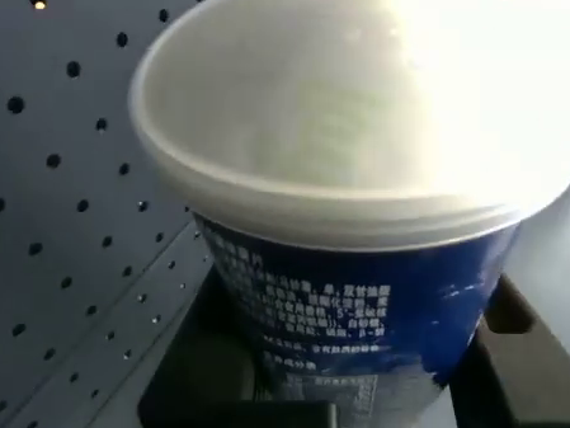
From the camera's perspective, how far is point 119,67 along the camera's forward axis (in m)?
0.184

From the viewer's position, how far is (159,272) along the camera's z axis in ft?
0.804

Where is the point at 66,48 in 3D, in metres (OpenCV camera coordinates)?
(-0.082, -0.062, 0.164)

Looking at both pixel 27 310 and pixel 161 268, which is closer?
pixel 27 310

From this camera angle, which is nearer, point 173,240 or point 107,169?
point 107,169

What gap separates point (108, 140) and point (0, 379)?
110mm

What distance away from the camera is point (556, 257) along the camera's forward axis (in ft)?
0.871

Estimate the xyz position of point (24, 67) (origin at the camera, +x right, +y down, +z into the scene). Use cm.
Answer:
(-9.1, -5.1, 15.4)

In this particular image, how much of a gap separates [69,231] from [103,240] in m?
0.023

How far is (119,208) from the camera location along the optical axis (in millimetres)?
206

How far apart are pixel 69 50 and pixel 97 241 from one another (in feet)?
0.274

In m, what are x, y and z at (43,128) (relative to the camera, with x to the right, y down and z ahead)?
(-0.091, -0.032, 0.165)

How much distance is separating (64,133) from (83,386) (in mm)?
131

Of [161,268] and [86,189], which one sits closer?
[86,189]

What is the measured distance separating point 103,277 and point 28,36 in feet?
0.362

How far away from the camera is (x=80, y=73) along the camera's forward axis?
0.171 meters

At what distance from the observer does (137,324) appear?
0.241 metres

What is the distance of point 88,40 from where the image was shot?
0.559 ft

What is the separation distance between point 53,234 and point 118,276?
47 millimetres

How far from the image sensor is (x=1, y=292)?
6.74 inches

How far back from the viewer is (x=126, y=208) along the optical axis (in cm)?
20.9
